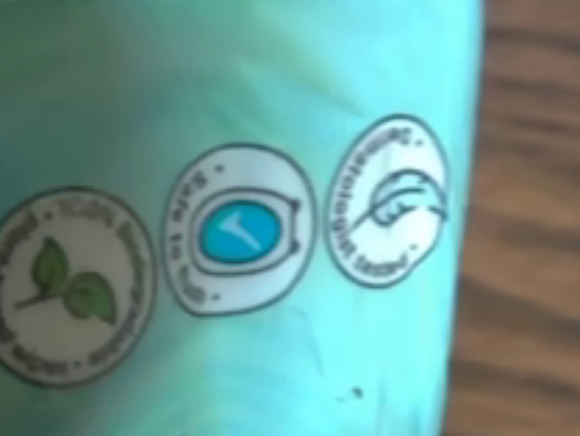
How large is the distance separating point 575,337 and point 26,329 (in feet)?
0.240

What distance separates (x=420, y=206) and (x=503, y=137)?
2.0cm

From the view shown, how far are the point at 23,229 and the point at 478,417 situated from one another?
0.067 metres

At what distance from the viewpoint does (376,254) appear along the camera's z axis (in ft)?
0.294

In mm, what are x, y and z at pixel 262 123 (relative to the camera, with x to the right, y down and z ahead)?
(-3, -8, 83)

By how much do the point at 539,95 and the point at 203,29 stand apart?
4.3 cm

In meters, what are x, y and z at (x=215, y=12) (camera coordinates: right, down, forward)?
(-0.007, -0.018, 0.082)

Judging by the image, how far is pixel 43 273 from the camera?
7.4cm

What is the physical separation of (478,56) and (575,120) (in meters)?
0.016

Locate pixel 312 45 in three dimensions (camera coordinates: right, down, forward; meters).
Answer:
(0.001, -0.015, 0.086)

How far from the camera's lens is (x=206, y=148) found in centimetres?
8.0

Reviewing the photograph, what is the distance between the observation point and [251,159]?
0.269ft

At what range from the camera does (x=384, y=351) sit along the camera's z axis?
92 millimetres

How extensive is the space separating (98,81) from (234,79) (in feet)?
0.040

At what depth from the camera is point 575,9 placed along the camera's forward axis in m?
0.108

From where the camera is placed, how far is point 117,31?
7.8 centimetres

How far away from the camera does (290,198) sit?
8.4cm

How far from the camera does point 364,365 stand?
9.1cm
